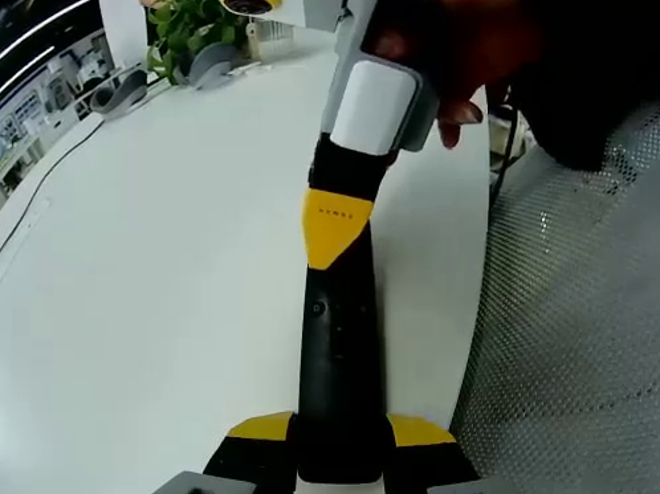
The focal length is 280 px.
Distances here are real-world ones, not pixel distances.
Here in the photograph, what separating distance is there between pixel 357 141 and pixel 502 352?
5.22 inches

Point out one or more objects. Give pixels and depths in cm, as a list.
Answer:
- white tabletop (143, 265): 18.0 cm
- long black remote control (337, 360): 11.7 cm

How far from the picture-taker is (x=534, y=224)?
0.497 feet

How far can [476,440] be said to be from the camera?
0.103 meters

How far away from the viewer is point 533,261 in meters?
0.139

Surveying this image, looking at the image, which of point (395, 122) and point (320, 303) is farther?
point (320, 303)

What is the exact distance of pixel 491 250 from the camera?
0.583 feet

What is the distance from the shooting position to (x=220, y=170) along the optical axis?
243 mm

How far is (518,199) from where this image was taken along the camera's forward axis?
0.178 m

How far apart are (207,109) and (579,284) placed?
0.459 meters

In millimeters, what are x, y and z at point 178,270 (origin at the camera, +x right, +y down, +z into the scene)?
(-106, 14, 175)

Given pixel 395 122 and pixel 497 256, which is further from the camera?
pixel 497 256

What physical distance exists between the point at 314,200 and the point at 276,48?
1.915 feet

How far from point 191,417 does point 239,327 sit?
0.059 m

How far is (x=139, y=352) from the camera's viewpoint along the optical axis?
5.42 inches

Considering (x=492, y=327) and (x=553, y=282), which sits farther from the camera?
(x=492, y=327)

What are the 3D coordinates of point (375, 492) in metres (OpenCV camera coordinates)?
(0.020, 0.111, 0.090)

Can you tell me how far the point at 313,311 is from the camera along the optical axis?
132 mm
